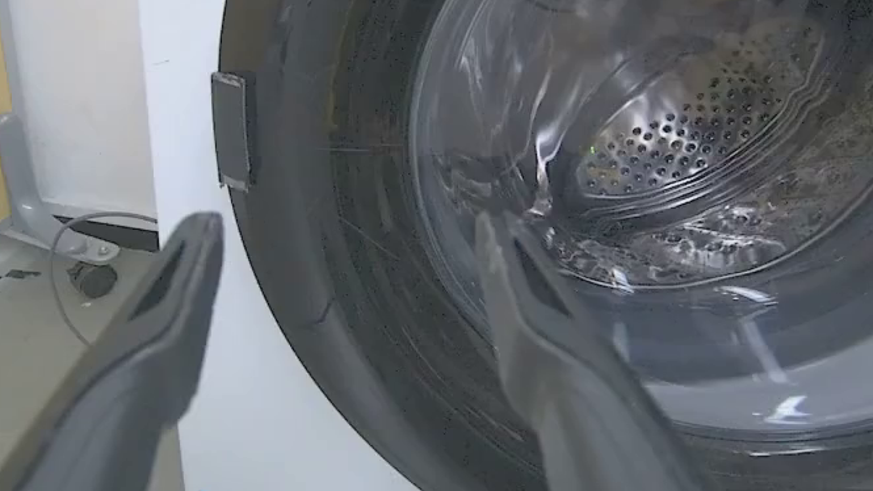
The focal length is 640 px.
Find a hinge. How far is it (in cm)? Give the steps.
Location: (233, 128)
Edge pixels: (232, 72), (236, 190)
Size in pixels = sqrt((236 - 232)^2 + (190 - 72)^2) = 118 px
Real size ≈ 6.1 cm
Distance = focal length * real size / size in pixels = 640 * 6.1 / 118 = 33.1 cm
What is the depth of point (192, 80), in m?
0.352
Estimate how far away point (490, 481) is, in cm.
38.7
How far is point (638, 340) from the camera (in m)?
0.396
